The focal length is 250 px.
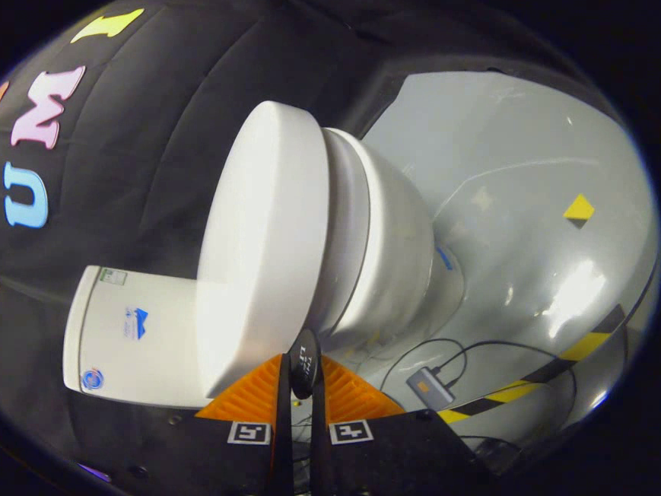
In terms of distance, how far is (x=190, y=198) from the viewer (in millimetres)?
750

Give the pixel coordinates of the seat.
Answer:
[349,224]

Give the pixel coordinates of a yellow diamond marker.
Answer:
(578, 208)

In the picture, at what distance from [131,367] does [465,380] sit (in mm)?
549

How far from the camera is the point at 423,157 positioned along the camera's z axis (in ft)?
1.806

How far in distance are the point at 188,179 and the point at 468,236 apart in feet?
2.626

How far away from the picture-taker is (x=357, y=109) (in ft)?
2.408

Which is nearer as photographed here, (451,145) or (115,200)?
(451,145)

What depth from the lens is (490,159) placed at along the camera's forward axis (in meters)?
0.387

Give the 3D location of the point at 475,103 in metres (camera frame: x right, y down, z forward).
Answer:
(0.351, -0.384, 0.404)

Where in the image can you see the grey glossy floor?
[529,201]

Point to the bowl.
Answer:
(397,255)

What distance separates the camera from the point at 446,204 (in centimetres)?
45.3

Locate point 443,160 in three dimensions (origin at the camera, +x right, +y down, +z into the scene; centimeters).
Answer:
(26.3, -23.0, 49.9)

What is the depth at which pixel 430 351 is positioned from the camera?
0.370m

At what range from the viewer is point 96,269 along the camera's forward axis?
0.363 meters

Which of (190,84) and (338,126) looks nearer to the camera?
(190,84)

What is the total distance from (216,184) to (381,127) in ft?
1.914

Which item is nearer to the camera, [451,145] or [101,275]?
[101,275]

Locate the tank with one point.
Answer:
[135, 338]

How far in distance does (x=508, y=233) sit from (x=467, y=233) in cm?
8.1
